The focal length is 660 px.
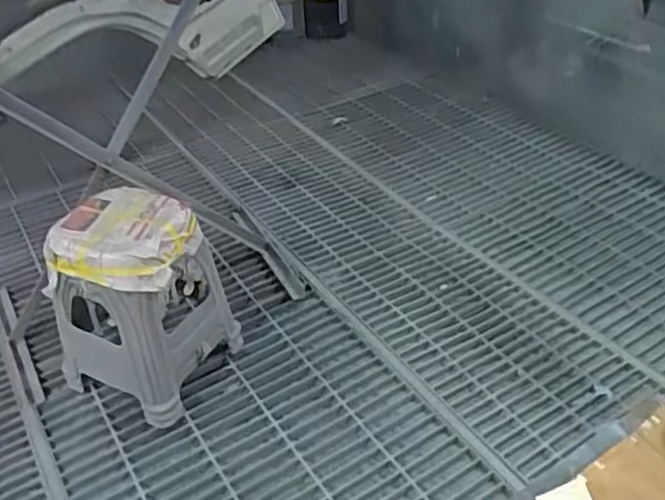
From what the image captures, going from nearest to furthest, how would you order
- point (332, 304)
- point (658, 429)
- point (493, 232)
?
point (658, 429), point (332, 304), point (493, 232)

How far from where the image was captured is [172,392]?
174.5 centimetres

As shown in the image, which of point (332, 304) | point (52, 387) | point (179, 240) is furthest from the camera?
point (332, 304)

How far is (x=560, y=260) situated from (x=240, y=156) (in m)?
1.422

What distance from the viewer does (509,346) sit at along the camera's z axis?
197.6 centimetres

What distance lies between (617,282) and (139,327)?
151.5cm

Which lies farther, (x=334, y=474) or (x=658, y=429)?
(x=334, y=474)

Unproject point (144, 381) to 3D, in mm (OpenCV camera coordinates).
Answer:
(-482, 335, 1689)

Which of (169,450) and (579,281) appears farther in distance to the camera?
(579,281)

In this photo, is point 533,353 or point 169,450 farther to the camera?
point 533,353

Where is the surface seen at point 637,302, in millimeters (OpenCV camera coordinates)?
(965, 165, 2088)

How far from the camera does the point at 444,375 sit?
1.880 m

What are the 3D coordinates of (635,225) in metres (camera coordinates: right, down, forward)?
(1.104, -0.091, 2.404)

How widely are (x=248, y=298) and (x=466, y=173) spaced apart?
3.823ft

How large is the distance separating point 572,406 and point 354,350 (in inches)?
24.87

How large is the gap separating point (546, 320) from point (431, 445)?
1.939 feet

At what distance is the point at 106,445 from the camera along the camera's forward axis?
1.739m

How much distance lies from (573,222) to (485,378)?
0.883 meters

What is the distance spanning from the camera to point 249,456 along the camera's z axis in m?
1.726

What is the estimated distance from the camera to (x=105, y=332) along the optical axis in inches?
70.65

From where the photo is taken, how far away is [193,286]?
69.03 inches

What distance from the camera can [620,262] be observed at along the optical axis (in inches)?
88.12

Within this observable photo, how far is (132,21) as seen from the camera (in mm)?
2136
